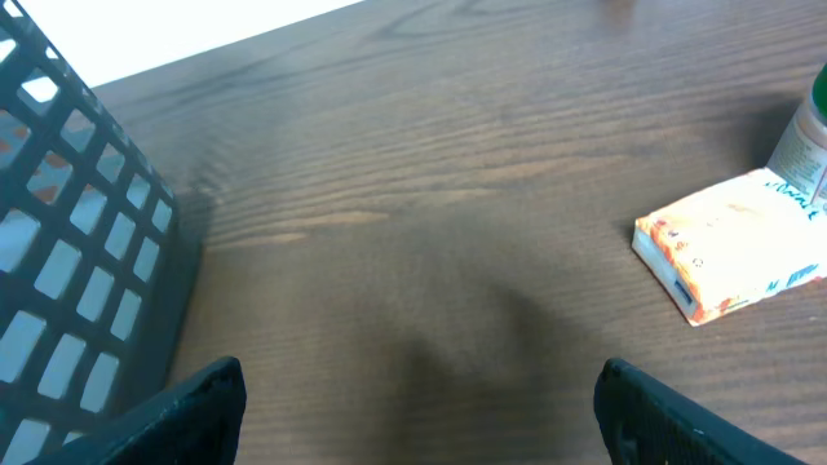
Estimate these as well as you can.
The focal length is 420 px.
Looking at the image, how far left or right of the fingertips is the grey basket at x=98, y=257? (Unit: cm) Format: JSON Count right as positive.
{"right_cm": -15.9}

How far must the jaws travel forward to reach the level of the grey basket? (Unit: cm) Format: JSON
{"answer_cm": 11.1}

